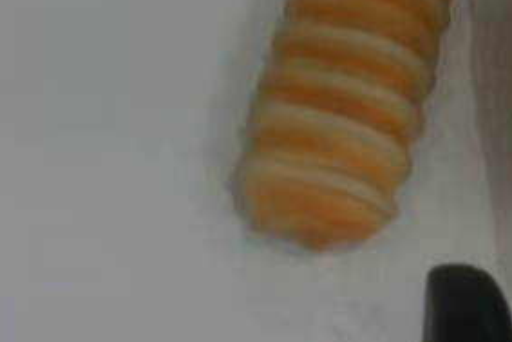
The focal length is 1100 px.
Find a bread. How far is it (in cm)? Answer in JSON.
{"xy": [337, 116], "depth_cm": 40.1}
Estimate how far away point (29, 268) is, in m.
0.406
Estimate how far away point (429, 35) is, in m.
0.428
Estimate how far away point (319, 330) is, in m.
0.412
